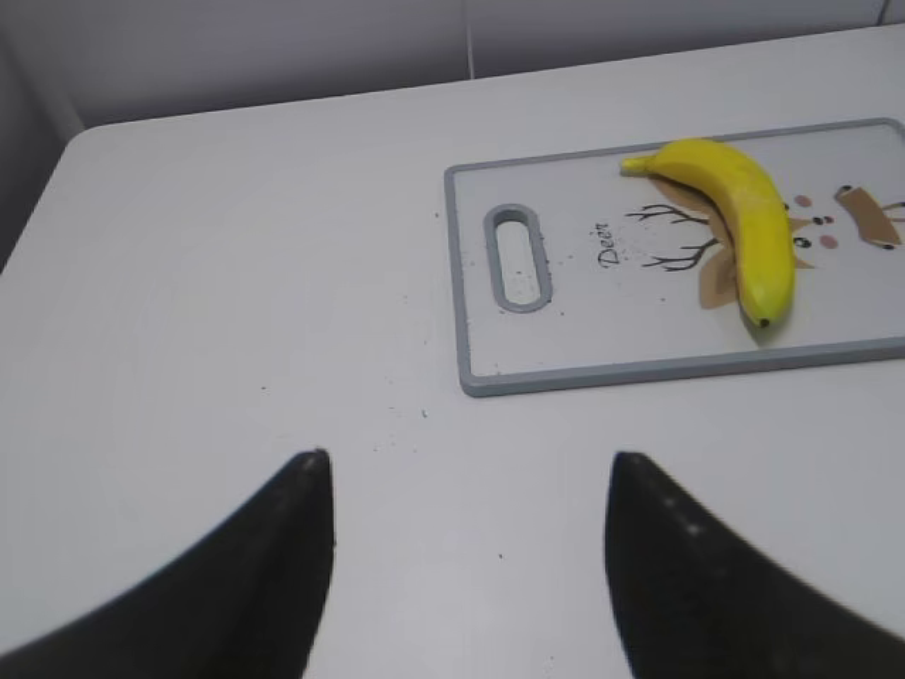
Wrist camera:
Would lining up on the banana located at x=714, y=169 mean heading right? Yes.
Please report the distance between the fingertips and the cutting board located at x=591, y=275. 14.6 inches.
How far in front of the end effector tip, along its axis, is the banana? 15.6 inches.
